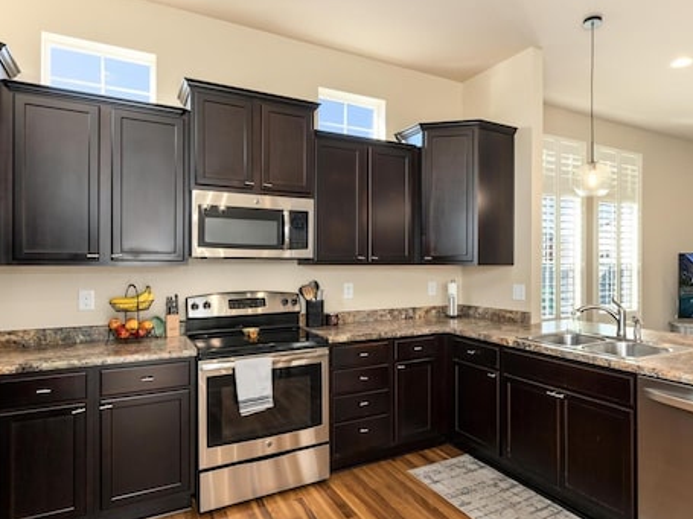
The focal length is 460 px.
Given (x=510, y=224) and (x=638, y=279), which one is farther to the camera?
(x=638, y=279)

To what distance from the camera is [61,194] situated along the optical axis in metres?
2.79

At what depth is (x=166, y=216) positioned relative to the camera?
9.85 feet

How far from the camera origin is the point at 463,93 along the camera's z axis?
4.37 meters

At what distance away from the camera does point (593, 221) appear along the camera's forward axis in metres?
4.94

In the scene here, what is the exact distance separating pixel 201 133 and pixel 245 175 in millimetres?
362

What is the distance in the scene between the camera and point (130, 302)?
3030mm

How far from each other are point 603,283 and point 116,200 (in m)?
4.83

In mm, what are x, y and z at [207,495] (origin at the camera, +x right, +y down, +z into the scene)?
(-775, 1349, 2693)

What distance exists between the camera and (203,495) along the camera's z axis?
2.68 metres

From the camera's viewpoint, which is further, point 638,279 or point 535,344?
point 638,279

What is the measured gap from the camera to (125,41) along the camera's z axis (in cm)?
327

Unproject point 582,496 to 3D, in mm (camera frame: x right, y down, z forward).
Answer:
(1316, 1325, 2376)

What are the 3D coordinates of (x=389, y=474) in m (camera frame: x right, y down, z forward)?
(0.30, 1.47, 3.07)

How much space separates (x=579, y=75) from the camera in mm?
4042

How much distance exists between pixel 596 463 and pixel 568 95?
372 centimetres

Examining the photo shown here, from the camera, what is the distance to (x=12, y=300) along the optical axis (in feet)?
9.67

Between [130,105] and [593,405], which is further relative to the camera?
[130,105]

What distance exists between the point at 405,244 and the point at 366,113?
1250 millimetres

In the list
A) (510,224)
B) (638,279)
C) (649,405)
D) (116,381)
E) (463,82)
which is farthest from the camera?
(638,279)

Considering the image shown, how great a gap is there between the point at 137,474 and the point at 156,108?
2.12 meters

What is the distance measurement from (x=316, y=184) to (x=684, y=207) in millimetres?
5446

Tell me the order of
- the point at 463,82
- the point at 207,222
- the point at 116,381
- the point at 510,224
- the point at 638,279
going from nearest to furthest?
1. the point at 116,381
2. the point at 207,222
3. the point at 510,224
4. the point at 463,82
5. the point at 638,279
